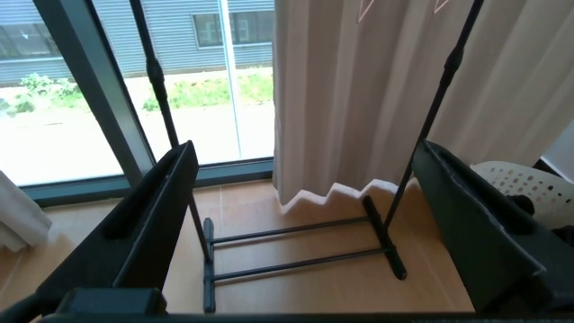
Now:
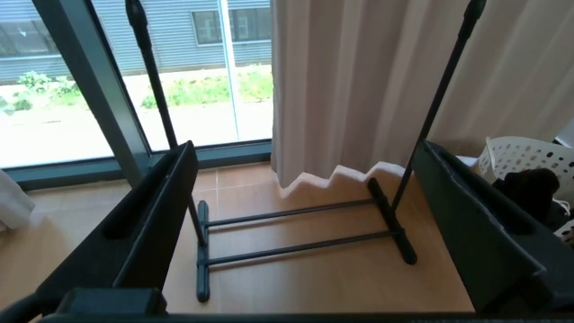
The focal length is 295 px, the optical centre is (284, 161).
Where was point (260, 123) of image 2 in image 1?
[261, 141]
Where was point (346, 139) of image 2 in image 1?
[344, 160]
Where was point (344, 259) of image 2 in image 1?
[339, 275]
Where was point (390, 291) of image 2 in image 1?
[381, 307]
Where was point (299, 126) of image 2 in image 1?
[299, 152]
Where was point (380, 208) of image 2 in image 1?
[373, 225]
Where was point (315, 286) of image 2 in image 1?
[313, 301]
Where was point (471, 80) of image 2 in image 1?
[463, 109]
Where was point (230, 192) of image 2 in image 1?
[232, 205]
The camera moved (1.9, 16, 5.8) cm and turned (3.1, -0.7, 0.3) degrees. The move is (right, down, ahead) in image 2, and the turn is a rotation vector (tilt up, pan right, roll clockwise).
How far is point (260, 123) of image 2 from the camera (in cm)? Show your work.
Same point in image 1: (261, 141)
Lens distortion: small
With the camera's turn undone = (261, 141) rotated by (-3.1, 0.7, -0.3) degrees = (265, 157)
Shift in y = 157 − 123 = 34 px
Pixels from centre = 157 − 161 = -4 px
Depth = (focal length × move down − pixels from centre × move ahead) / shift = (295 × 16 − (-4) × 5.8) / 34 = (4720 − (-23.2)) / 34 = 4743.2 / 34 = 139.5 cm
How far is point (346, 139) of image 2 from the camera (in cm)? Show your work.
Same point in image 1: (344, 160)
Lens distortion: small
With the camera's turn undone = (344, 160) rotated by (-3.1, 0.7, -0.3) degrees = (348, 176)
Shift in y = 176 − 139 = 37 px
Pixels from centre = 176 − 161 = 15 px
Depth = (focal length × move down − pixels from centre × move ahead) / shift = (295 × 16 − 15 × 5.8) / 37 = (4720 − 87) / 37 = 4633 / 37 = 125.2 cm
